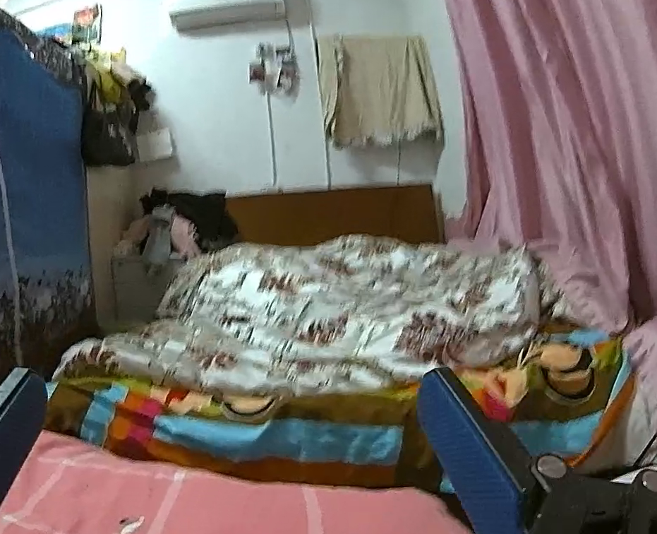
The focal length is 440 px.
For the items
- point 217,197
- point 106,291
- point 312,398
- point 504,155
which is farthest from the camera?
point 217,197

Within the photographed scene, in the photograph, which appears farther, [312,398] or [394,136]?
[394,136]

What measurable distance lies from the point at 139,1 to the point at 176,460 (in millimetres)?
3047

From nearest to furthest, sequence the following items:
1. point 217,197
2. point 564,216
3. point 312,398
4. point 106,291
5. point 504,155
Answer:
point 312,398
point 564,216
point 504,155
point 106,291
point 217,197

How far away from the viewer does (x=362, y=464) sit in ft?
1.947

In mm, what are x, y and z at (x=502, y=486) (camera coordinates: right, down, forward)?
(39, 45, 77)

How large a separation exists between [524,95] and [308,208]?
4.998ft

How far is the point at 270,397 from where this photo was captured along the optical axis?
0.686 meters

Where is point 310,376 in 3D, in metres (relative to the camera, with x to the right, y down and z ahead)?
(-0.028, 0.200, 0.780)

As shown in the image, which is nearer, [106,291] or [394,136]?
[106,291]

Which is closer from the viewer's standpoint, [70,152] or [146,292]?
[70,152]

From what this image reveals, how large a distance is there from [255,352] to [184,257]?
135.7cm

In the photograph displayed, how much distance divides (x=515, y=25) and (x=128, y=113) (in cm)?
209.7

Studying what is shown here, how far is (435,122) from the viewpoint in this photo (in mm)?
2467

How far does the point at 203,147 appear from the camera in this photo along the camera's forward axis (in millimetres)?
2547

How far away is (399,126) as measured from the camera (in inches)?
99.61

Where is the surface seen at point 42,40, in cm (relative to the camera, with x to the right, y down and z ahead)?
(-112.7, -95.1, 131.9)

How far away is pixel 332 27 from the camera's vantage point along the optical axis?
101.20 inches

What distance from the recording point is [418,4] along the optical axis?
2422mm

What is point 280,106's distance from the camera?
2.572 metres

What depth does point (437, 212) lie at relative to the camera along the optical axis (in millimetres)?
2638

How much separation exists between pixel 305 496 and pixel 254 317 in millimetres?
896

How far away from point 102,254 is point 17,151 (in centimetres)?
90.8
